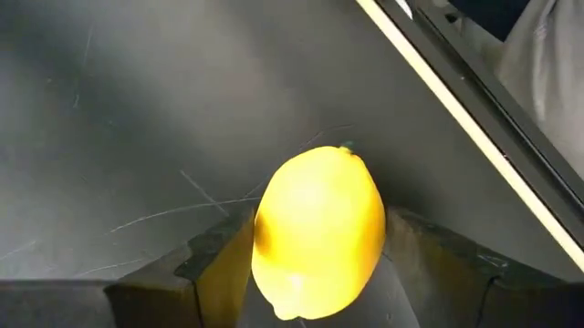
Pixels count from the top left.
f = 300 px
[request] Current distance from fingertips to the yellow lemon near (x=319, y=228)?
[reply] 9 millimetres
